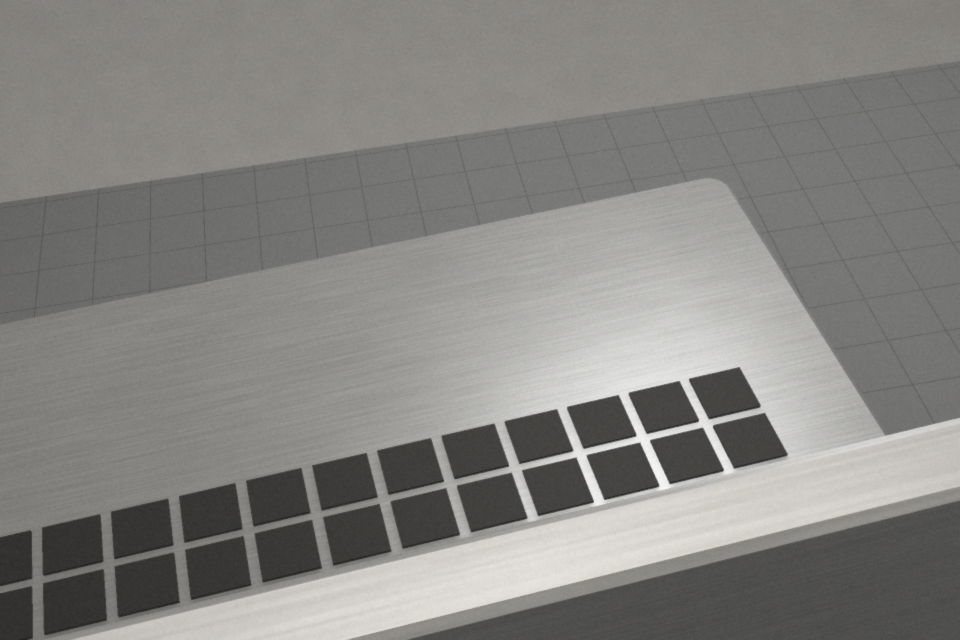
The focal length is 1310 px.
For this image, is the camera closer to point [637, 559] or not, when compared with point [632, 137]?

yes

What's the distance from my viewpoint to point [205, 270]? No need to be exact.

roughly 18 inches

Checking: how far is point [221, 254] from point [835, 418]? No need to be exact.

roughly 9 inches

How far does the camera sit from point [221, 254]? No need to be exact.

roughly 18 inches

